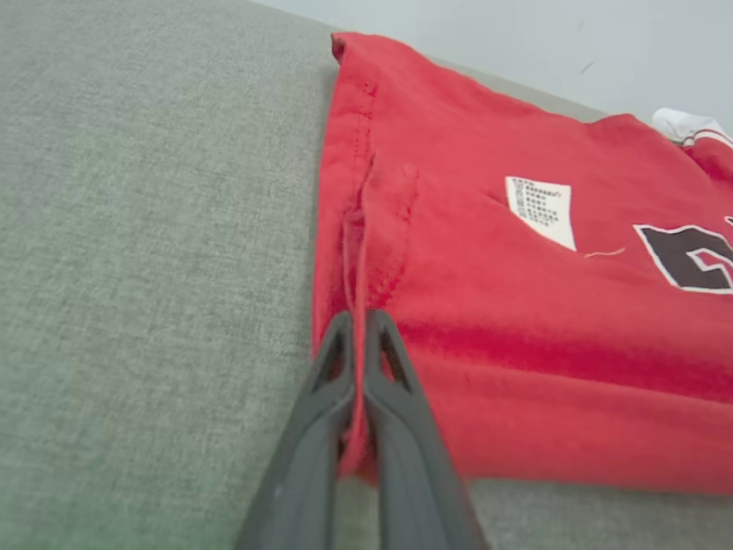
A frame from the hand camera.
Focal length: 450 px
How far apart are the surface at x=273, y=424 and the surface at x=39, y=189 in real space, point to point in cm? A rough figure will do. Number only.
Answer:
10
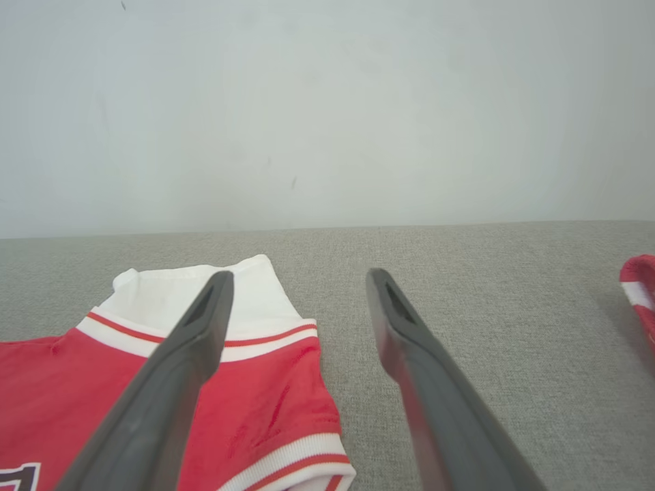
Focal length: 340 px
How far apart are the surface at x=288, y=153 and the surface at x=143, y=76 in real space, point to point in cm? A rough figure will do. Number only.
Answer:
21
